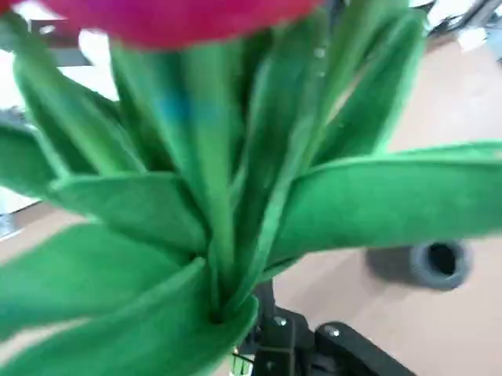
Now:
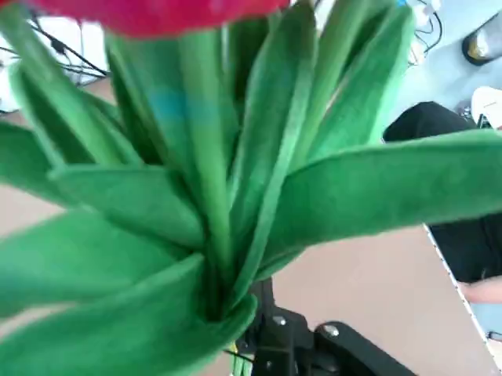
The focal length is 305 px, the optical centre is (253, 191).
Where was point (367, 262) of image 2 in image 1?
out of view
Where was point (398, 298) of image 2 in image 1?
out of view
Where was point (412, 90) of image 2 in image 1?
out of view
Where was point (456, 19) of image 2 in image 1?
out of view
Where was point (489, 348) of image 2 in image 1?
out of view
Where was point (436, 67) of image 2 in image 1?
out of view
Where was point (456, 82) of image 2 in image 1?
out of view
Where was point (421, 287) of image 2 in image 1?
out of view
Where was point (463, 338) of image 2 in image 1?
out of view
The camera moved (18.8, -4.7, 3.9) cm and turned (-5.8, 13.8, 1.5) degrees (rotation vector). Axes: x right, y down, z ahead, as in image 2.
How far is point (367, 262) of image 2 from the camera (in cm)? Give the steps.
In image 1: out of view, so can't triangulate
Depth by eye ≈ 70.9 cm
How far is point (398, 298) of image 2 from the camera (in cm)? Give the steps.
In image 1: out of view, so can't triangulate
Depth by eye ≈ 71.6 cm
